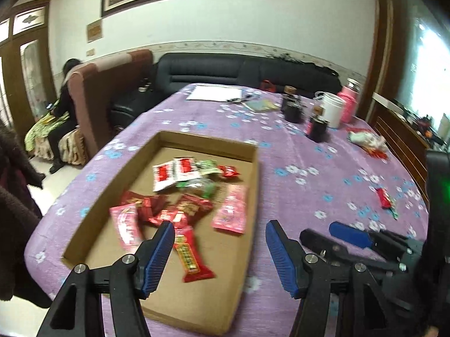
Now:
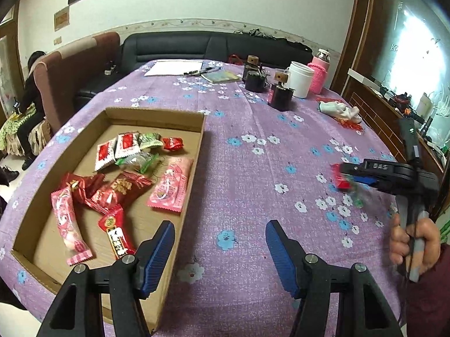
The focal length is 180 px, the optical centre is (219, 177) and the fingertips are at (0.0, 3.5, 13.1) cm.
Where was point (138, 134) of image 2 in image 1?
[194, 160]
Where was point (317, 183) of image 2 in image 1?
[348, 210]
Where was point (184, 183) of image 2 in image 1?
[244, 209]
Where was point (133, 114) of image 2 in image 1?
[186, 140]
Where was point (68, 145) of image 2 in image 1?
[126, 163]
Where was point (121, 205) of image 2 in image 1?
[191, 225]
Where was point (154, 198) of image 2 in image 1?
[219, 221]
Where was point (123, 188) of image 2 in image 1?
[190, 210]
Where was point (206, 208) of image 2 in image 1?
[261, 230]
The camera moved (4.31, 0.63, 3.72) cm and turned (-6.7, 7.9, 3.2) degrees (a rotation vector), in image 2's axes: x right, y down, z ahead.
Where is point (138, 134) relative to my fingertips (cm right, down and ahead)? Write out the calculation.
Same point in image 1: (194, 160)
Lens distortion: too large to triangulate
Depth by eye ≈ 26.8 cm
Right of the camera ≈ -13.4 cm
Down from the camera ≈ -6.9 cm
From the fingertips = (right, down, depth) − fingertips = (-13.4, -6.9, 26.8) − (0.0, 3.5, 13.1) = (-13.4, -10.4, 13.7) cm
Between the fingers? no
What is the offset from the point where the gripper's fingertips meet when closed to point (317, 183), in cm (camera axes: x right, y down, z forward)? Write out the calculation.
Same point in image 1: (348, 210)
Lens distortion: too large to triangulate
Depth by eye ≈ 25.7 cm
Right of the camera ≈ 15.6 cm
Down from the camera ≈ 1.0 cm
From the fingertips = (right, down, depth) − fingertips = (15.6, 1.0, 25.7) − (0.0, 3.5, 13.1) = (15.6, -2.5, 12.6) cm
Between the fingers? no
